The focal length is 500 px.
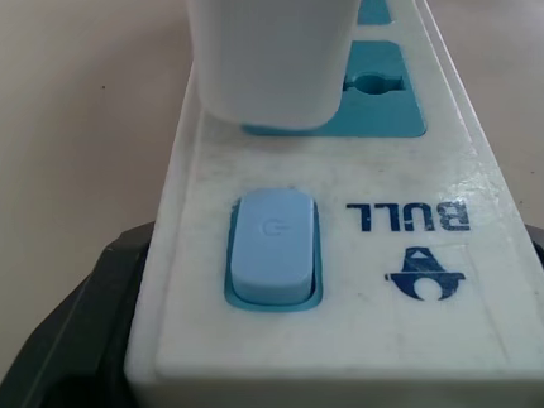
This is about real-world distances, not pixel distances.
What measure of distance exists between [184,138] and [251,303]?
3.8cm

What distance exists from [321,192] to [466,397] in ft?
0.12

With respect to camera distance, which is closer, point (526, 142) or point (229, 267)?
point (229, 267)

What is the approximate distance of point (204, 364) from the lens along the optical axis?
2.42 inches

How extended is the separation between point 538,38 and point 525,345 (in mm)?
156

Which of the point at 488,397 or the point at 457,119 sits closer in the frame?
the point at 488,397

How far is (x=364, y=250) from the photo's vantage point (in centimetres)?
7.2

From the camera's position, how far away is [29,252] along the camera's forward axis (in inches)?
4.48

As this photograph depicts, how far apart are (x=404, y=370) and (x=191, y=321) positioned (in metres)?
0.03

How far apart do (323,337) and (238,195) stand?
27 mm

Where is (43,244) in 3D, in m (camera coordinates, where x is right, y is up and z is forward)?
(-0.053, -0.009, 0.115)

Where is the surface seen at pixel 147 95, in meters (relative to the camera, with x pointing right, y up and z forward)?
(-0.038, 0.033, 0.152)

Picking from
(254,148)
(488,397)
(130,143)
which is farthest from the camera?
(130,143)

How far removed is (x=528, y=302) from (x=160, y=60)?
0.14 meters

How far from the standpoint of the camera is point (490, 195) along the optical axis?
79 millimetres

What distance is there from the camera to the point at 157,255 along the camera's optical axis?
0.240 ft

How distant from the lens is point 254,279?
6.6 cm

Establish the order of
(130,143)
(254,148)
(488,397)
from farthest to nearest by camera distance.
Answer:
(130,143), (254,148), (488,397)

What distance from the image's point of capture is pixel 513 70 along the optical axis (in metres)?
0.17

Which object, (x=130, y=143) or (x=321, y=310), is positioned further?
(x=130, y=143)

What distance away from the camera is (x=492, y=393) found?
62 millimetres

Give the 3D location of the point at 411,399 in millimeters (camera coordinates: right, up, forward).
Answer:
(18, -25, 63)

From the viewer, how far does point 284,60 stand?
2.74 inches
